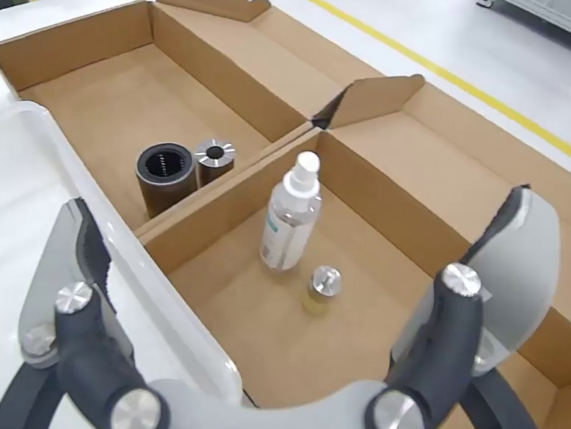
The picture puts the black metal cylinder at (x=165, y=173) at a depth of 0.33 m.
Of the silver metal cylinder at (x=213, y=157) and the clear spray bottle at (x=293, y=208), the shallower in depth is the clear spray bottle.
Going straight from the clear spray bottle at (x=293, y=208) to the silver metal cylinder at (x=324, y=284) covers 0.07 m.
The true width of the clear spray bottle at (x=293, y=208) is 0.04 m.
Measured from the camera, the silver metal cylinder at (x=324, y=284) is 0.28 m away.
